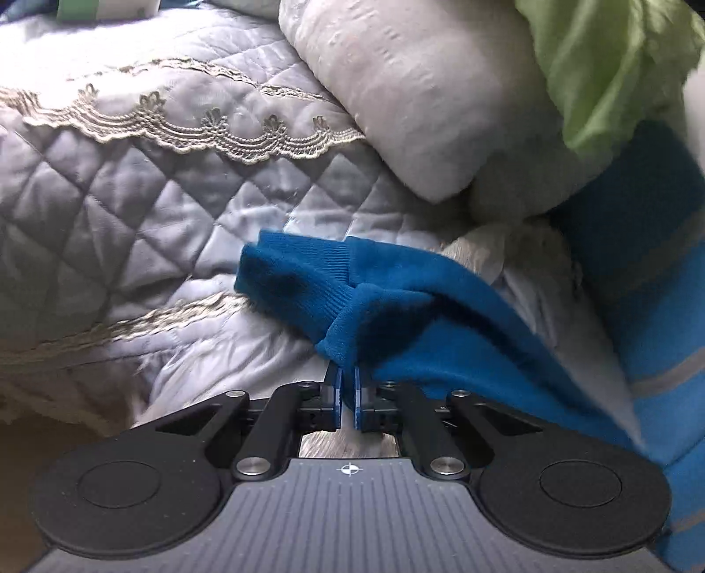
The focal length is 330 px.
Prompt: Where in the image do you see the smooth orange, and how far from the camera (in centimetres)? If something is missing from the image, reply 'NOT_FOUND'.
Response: NOT_FOUND

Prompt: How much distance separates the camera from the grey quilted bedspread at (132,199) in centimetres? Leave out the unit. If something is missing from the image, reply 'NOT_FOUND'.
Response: 15.2

